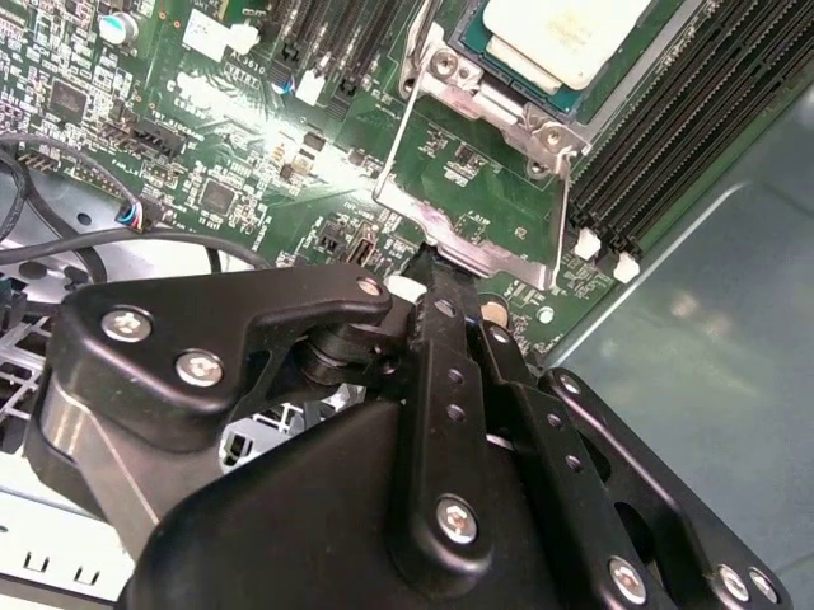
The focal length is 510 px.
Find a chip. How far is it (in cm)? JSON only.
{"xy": [66, 102], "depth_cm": 17.6}
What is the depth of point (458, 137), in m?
0.18
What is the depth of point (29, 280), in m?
0.23
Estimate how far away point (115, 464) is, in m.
0.06
